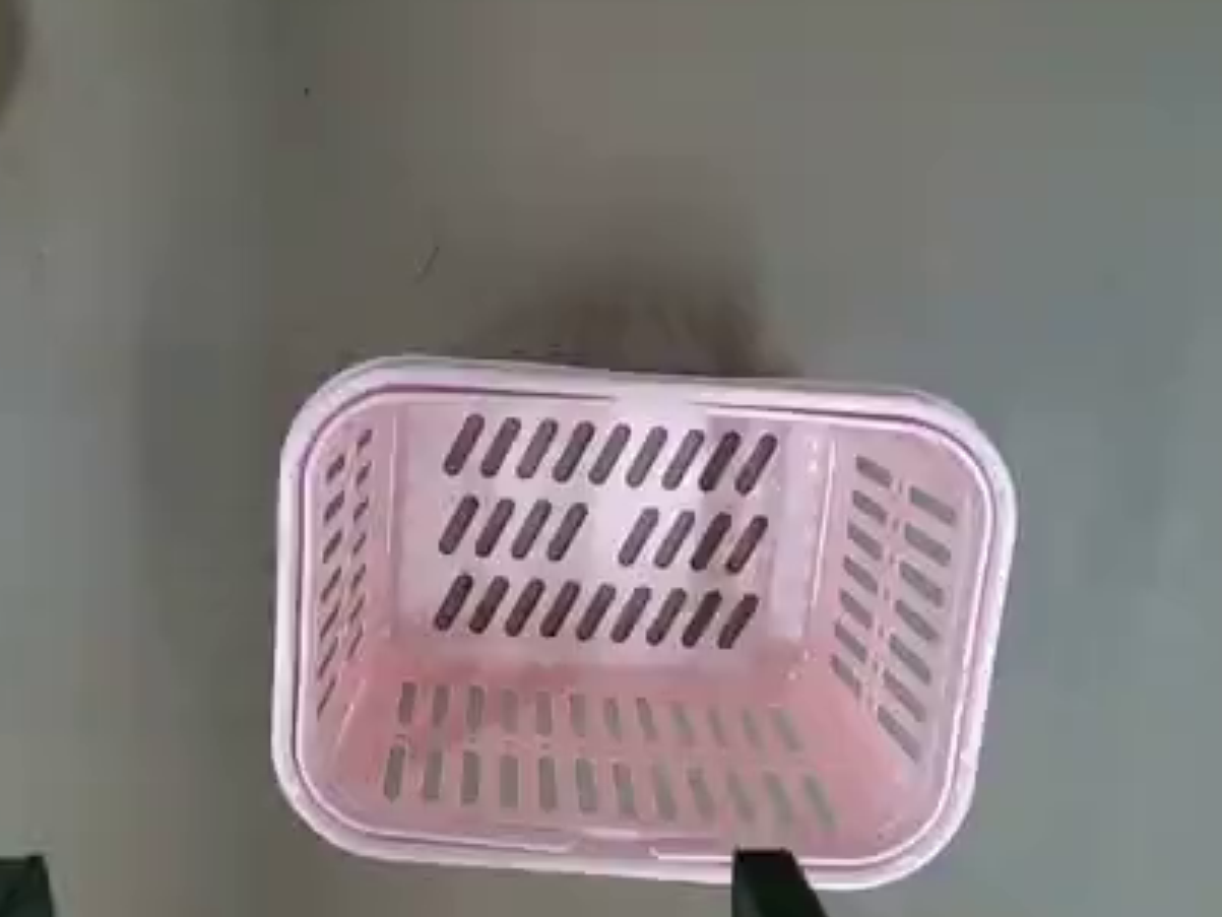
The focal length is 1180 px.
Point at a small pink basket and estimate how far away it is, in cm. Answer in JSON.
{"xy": [641, 626], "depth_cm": 60.9}
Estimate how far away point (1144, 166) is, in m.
0.55
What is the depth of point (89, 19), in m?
0.56
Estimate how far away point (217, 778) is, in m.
0.63
